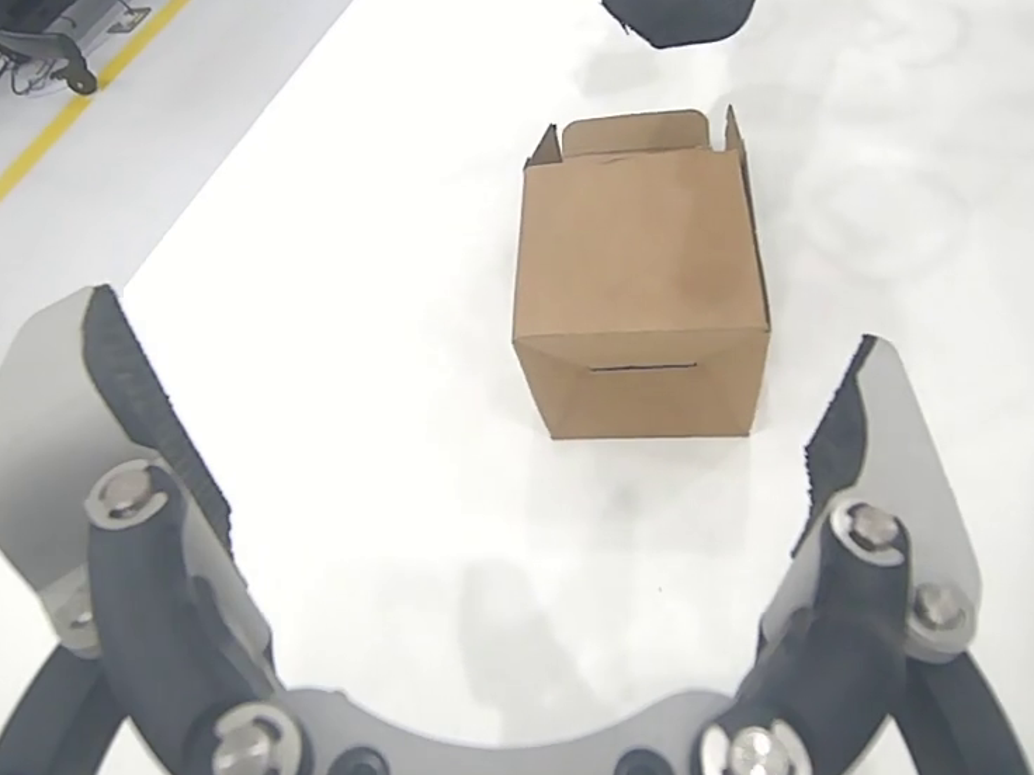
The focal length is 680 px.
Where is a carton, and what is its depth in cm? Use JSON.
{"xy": [642, 289], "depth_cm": 22.4}
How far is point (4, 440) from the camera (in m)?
0.077
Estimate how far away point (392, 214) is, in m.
0.382
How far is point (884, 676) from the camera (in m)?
0.068
